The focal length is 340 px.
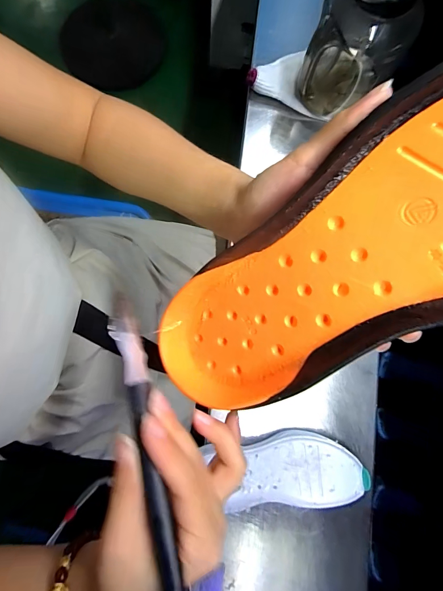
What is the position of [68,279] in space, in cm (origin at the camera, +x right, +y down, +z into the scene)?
(-13.4, -1.4, 29.3)

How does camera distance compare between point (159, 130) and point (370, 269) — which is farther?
point (159, 130)

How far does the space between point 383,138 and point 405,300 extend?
0.271 ft

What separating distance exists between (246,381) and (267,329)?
0.134ft

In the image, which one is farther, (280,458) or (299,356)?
(280,458)

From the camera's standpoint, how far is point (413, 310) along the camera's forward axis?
177mm

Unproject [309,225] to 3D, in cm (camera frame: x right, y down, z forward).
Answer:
(5.0, -4.0, 19.5)

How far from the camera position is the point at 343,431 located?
0.493m

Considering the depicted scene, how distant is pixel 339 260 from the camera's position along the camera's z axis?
0.193 meters

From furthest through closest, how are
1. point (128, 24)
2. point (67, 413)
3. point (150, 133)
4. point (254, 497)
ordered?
1. point (128, 24)
2. point (254, 497)
3. point (67, 413)
4. point (150, 133)

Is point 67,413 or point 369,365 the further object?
point 369,365

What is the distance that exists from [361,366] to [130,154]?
420mm

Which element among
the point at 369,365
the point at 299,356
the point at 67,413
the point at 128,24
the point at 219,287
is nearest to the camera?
the point at 299,356

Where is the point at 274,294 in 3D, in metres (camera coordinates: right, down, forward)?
(0.033, -0.001, 0.217)

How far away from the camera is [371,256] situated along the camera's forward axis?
0.185 metres

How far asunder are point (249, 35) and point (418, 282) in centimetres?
113.0

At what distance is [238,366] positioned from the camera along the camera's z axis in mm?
242

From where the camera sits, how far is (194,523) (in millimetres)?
175

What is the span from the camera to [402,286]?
181 mm

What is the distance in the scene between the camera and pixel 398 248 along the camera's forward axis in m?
0.179

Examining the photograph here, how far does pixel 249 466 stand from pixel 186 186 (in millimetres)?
376

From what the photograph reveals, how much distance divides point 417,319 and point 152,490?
0.160m

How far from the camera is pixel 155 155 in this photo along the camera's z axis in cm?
26.7
